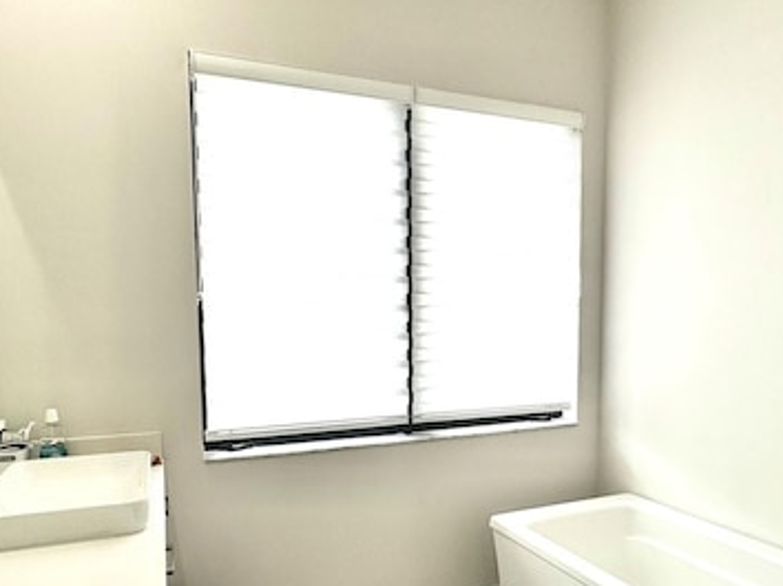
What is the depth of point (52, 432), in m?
1.93
